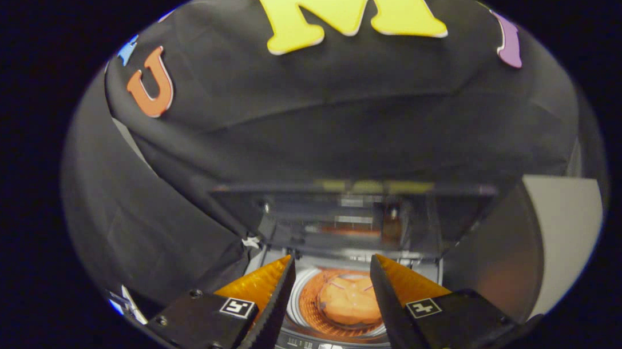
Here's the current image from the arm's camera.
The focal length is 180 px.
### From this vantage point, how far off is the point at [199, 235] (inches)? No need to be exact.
35

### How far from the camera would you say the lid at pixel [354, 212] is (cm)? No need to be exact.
19

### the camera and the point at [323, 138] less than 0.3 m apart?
No.

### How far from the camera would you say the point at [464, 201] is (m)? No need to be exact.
0.13

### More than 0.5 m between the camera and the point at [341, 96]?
No.

